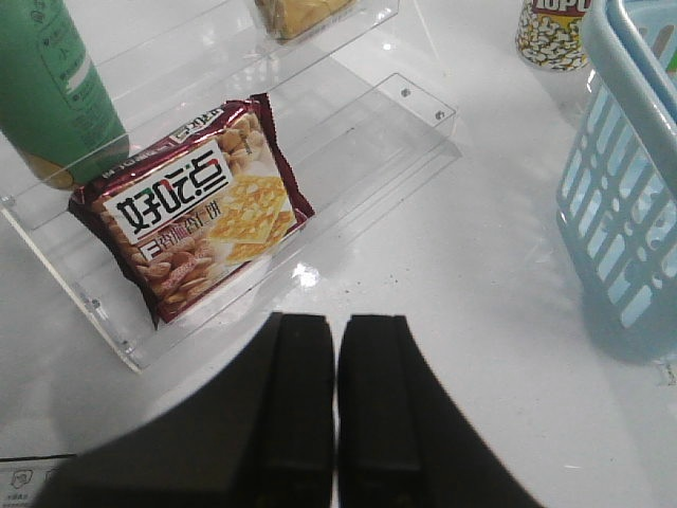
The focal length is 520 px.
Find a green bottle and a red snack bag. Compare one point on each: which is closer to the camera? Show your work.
Green bottle: pixel (57, 113), depth ≈ 30.0 cm
Red snack bag: pixel (203, 201), depth ≈ 35.2 cm
Comparison: 30.0 < 35.2
Closer: green bottle
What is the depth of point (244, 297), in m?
0.414
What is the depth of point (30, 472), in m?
0.343
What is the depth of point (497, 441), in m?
0.350
